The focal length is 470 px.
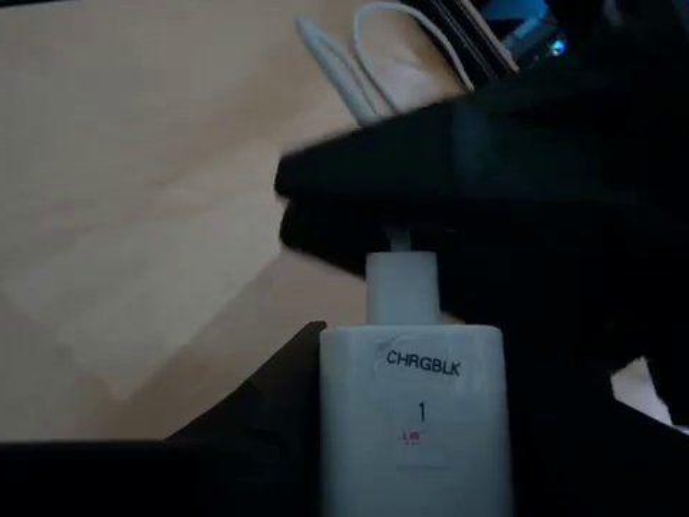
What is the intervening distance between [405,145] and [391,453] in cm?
5.2

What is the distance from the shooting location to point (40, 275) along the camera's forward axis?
113mm

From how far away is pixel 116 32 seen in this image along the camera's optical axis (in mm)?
162

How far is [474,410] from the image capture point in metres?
0.070

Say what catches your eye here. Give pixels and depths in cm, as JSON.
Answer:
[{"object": "white cube-shaped charger block", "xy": [415, 418], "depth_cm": 6.9}]

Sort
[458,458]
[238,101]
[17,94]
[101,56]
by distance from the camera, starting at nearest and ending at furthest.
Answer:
1. [458,458]
2. [17,94]
3. [101,56]
4. [238,101]

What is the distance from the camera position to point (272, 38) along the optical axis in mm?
219

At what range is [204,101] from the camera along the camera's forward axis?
0.174 m

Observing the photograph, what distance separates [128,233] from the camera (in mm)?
133

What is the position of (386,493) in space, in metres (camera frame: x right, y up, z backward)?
(0.006, -0.034, -0.067)

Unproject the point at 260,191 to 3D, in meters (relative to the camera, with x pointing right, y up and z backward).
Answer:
(-0.031, 0.024, -0.172)

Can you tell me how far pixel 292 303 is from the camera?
0.159 meters

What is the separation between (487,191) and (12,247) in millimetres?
109

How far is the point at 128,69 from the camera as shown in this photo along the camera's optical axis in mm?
158

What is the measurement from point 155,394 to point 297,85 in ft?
0.500

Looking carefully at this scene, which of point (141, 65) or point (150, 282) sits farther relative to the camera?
point (141, 65)

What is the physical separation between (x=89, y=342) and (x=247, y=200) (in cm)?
7.2
